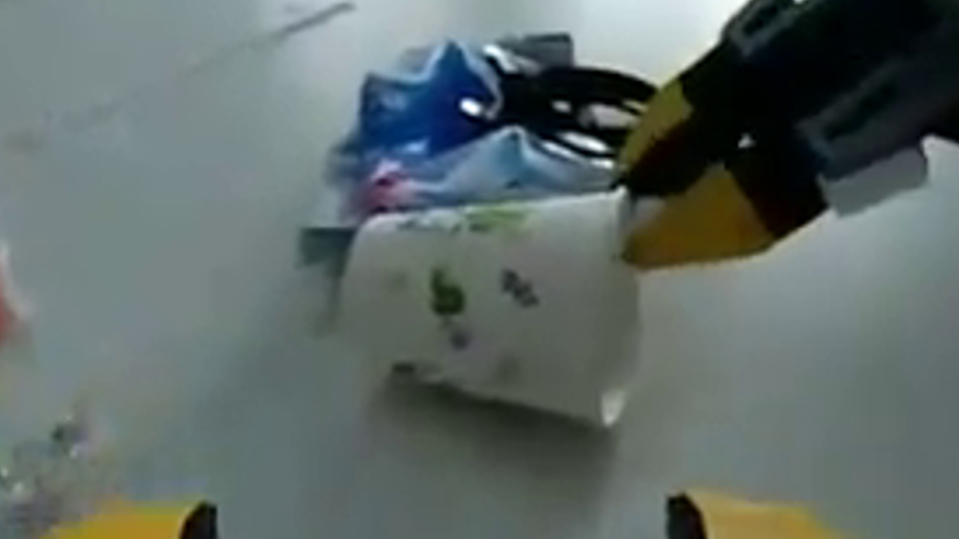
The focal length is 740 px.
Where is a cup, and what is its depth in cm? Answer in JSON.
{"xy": [505, 302], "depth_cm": 20.0}
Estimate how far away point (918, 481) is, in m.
0.179
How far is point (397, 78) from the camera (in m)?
0.377
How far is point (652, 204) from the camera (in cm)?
21.7
